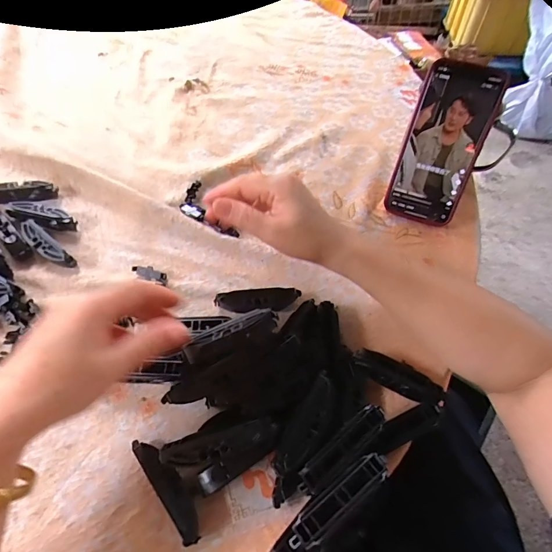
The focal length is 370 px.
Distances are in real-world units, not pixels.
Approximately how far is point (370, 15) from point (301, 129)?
135.9cm

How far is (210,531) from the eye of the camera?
0.266 meters

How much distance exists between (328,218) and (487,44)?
124.4cm

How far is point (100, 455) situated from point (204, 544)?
103mm

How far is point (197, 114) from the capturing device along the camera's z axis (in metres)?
0.510

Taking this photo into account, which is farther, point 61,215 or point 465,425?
point 465,425

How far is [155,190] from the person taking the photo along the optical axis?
1.428 feet

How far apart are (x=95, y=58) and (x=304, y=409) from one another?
60.3cm

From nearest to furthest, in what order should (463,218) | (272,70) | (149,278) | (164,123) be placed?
(149,278) < (463,218) < (164,123) < (272,70)

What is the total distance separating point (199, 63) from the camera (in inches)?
22.42

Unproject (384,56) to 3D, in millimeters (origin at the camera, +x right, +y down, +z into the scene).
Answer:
(168, -339, 577)

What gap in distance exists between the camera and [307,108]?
1.699 feet

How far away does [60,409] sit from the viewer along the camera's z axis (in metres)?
0.201

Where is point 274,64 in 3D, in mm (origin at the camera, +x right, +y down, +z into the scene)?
(-2, -325, 572)

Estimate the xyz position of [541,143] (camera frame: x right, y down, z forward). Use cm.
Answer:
(73.3, -36.5, 103.3)

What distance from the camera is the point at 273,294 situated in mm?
354

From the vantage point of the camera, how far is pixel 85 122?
0.497 meters

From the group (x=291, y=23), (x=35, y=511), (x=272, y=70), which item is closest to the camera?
(x=35, y=511)

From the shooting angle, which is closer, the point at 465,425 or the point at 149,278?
the point at 149,278

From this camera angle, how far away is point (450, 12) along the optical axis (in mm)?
1280

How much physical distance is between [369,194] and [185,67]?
355mm

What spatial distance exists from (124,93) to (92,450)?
467 millimetres
